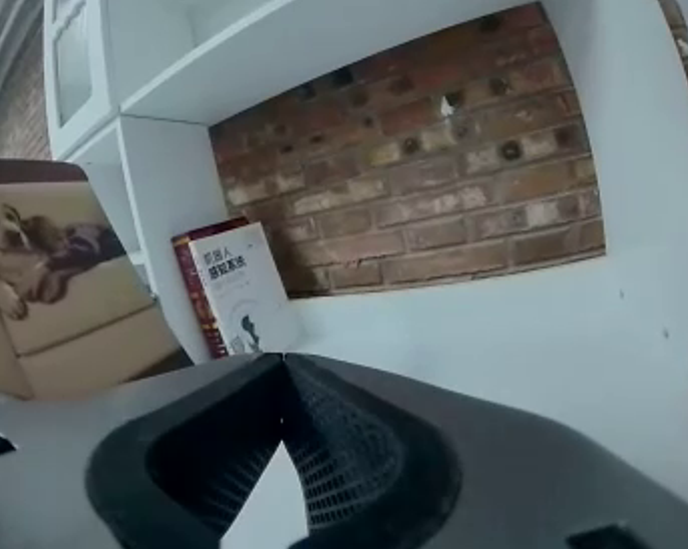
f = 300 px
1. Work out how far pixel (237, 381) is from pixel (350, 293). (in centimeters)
60.2
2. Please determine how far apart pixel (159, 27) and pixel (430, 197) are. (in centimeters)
66.5
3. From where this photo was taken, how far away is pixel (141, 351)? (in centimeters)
16.5
